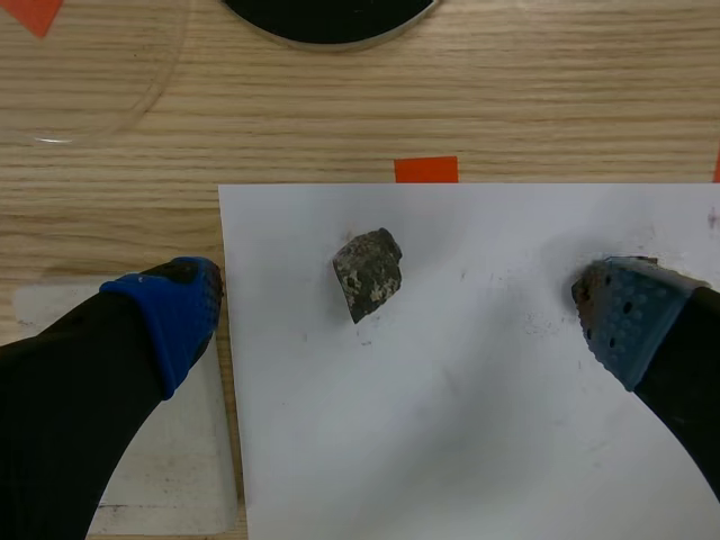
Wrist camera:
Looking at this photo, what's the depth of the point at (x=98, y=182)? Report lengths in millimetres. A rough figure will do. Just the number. 146
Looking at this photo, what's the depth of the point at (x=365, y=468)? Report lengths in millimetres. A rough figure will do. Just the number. 173
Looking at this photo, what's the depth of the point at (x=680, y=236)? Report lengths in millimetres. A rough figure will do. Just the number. 145
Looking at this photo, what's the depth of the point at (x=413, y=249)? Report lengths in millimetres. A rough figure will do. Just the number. 150
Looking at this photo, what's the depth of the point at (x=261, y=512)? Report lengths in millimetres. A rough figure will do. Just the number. 180
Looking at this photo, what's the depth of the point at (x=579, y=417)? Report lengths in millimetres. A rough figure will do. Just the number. 164
